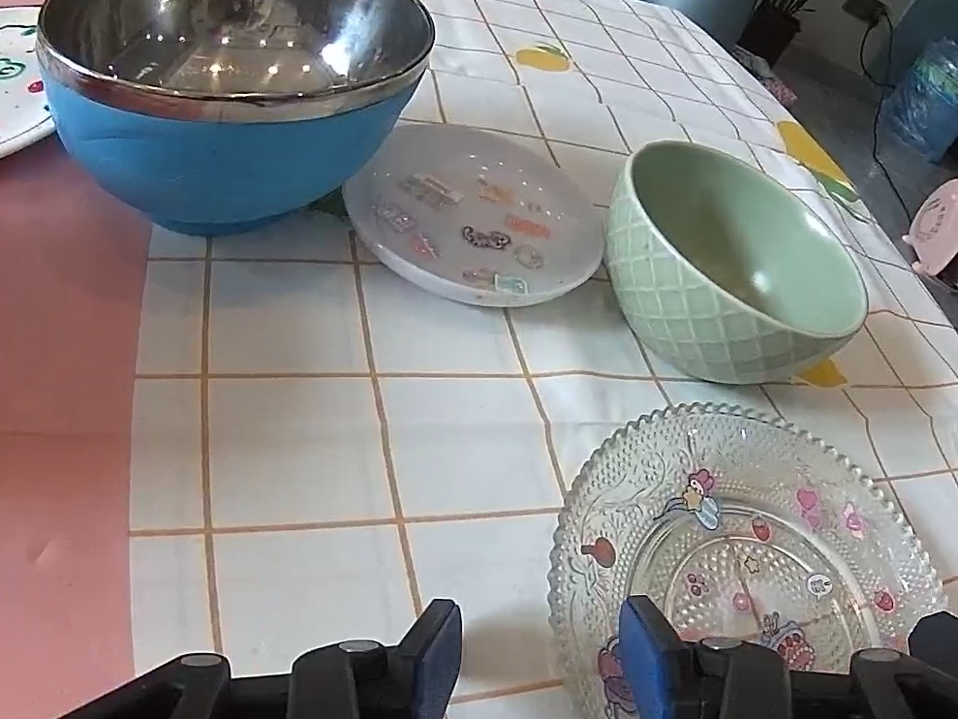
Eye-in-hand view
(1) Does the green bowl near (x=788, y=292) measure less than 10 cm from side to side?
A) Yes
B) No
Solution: A) Yes
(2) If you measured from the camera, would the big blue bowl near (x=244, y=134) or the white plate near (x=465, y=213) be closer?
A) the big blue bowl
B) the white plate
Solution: A) the big blue bowl
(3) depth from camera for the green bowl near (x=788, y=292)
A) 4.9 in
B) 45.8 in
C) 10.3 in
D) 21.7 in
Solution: C) 10.3 in
